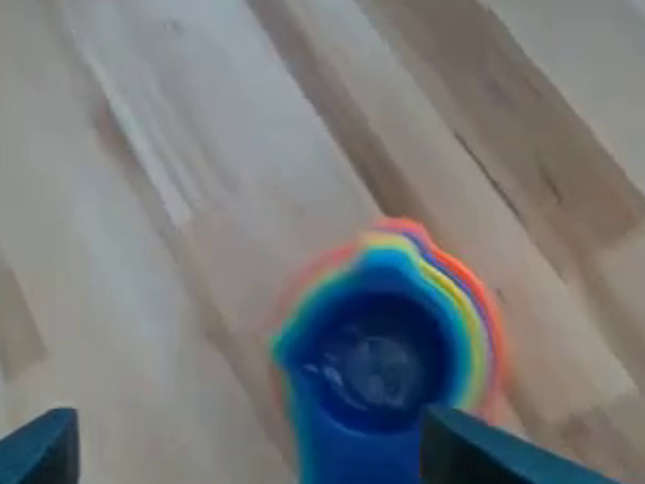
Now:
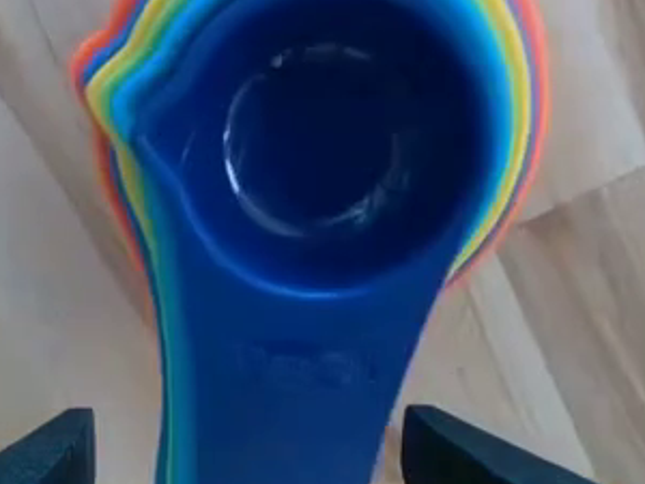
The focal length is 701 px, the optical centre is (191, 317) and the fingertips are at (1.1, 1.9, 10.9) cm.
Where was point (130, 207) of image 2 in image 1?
[286, 399]
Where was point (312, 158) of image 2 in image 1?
[376, 371]
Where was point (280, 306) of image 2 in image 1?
[360, 443]
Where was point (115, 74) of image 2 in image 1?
[280, 335]
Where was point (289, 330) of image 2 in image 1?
[364, 456]
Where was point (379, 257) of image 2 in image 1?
[407, 419]
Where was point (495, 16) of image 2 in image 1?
[455, 298]
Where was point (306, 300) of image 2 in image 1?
[372, 439]
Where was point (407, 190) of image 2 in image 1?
[420, 388]
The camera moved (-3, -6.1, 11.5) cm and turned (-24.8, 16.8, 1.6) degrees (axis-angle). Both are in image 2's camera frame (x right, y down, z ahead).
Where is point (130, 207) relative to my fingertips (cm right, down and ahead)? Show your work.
In image 1: (286, 399)
Lens distortion: small
Corrected for the turn = (286, 399) rotated by (24.8, -16.8, -1.6) degrees = (73, 85)
Shift in y = 85 - 207 = -122 px
Pixels from centre = 85 - 317 = -232 px
Depth = (focal length · move down - pixels from centre · move ahead) / shift = (701 · (-6.1) - (-232) · 11.5) / (-122) = (-4276.1 - (-2668)) / (-122) = -1608.1 / (-122) = 13.2 cm
Right of the camera = (x - centre x) · depth / focal length = (130 - 191) · 13.2 / 701 = -1.1 cm
Down from the camera = (y - centre y) · depth / focal length = (207 - 317) · 13.2 / 701 = -2.1 cm
From the fingertips = (right, down, depth) - fingertips = (-1.1, -2.1, 13.2) - (1.1, 1.9, 10.9) = (-2.2, -4.0, 2.3) cm
Would closing now pinch that exact spot? no
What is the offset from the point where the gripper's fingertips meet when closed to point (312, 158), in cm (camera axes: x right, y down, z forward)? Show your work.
In image 1: (376, 371)
Lens distortion: small
Corrected for the turn = (376, 371) rotated by (24.8, -16.8, -1.6) degrees = (165, 55)
Shift in x = 165 - 312 = -147 px
Pixels from centre = 165 - 191 = -26 px
Depth = (focal length · move right - pixels from centre · move ahead) / shift = (701 · (-3) - (-26) · 11.5) / (-147) = (-2103 - (-299)) / (-147) = -1804 / (-147) = 12.3 cm
Right of the camera = (x - centre x) · depth / focal length = (312 - 191) · 12.3 / 701 = 2.1 cm
Down from the camera = (y - centre y) · depth / focal length = (158 - 317) · 12.3 / 701 = -2.8 cm
From the fingertips = (right, down, depth) - fingertips = (2.1, -2.8, 12.3) - (1.1, 1.9, 10.9) = (1.0, -4.7, 1.4) cm
Would closing now pinch that exact spot? no
